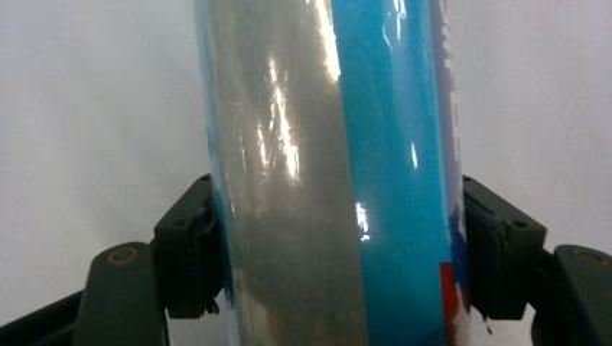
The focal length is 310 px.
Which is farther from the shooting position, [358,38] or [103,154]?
[103,154]

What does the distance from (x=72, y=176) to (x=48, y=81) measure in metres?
0.04

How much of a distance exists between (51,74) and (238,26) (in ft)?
0.33

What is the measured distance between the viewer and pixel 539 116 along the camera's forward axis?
4.23 inches

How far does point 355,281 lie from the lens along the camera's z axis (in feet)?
0.20

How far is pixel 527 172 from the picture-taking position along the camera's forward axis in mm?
109

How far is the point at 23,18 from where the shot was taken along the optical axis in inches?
4.58

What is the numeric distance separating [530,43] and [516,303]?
0.283 ft

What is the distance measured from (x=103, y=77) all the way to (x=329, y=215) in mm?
107

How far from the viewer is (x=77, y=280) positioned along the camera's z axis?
0.411 ft

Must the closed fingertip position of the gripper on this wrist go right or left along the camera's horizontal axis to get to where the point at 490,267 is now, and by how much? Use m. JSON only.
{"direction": "right", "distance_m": 0.032}

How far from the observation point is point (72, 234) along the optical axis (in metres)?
0.12

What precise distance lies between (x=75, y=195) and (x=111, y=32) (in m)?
0.06

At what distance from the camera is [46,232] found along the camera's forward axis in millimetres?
124

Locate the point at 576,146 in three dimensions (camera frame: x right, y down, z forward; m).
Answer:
(0.094, -0.009, 0.107)

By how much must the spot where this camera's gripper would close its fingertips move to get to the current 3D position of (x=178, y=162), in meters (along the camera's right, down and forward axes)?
(-0.057, -0.010, 0.005)

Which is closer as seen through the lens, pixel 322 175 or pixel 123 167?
pixel 322 175

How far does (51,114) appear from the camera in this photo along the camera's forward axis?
0.391 ft

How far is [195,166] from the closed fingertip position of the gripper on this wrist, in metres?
0.05

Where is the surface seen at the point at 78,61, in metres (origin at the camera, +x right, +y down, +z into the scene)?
(-0.085, -0.042, 0.117)

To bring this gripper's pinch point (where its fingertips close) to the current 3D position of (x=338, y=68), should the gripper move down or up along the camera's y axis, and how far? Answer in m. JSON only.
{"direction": "up", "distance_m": 0.027}

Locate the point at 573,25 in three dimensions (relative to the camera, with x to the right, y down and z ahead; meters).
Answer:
(0.090, -0.049, 0.104)

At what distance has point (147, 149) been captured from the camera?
0.12 meters

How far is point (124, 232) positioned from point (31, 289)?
4.8 centimetres

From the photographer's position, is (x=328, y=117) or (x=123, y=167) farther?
(x=123, y=167)
